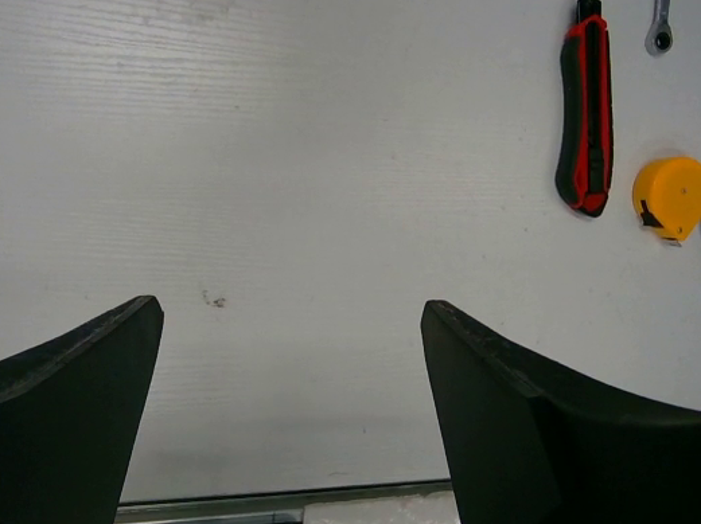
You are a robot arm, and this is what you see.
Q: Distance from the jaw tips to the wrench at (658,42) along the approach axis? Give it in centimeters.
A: About 29.8 centimeters
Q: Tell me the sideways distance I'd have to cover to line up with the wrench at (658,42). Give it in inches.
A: 10.7 inches right
